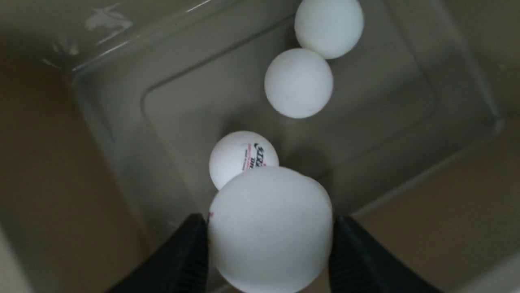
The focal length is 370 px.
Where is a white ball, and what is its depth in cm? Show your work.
Location: (298, 82)
Opposite edges: (299, 48), (299, 118)
Span in the image = 118 − 48 = 70 px
Real span ≈ 3.9 cm
Distance from the camera = focal length × real span / span in the image = 370 × 3.9 / 70 = 20.6 cm
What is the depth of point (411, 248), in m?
0.186
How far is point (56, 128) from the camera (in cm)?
19.5
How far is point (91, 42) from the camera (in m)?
0.217
